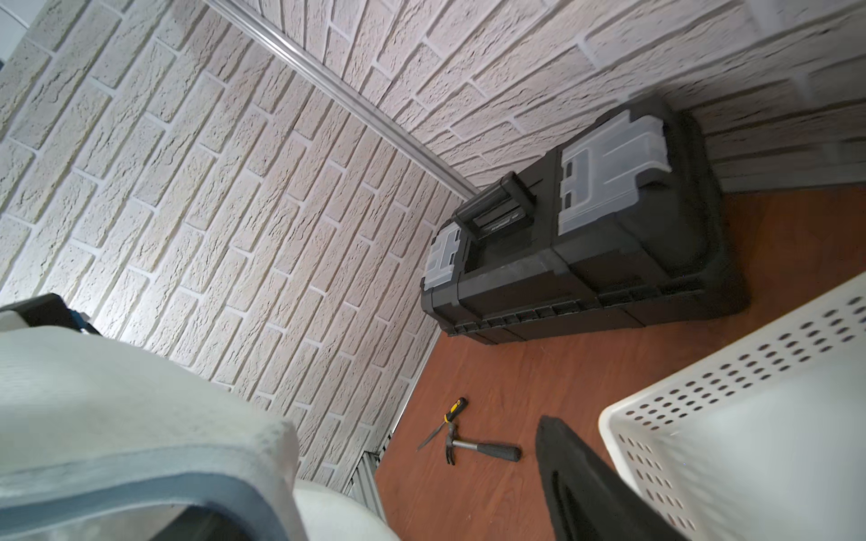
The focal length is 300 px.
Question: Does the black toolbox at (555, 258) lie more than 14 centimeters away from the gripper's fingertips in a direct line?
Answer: yep

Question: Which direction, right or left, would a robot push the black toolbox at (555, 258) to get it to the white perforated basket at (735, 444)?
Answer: right

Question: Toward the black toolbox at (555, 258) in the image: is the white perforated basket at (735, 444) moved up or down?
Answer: up

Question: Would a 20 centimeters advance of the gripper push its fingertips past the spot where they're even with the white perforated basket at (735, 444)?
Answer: yep

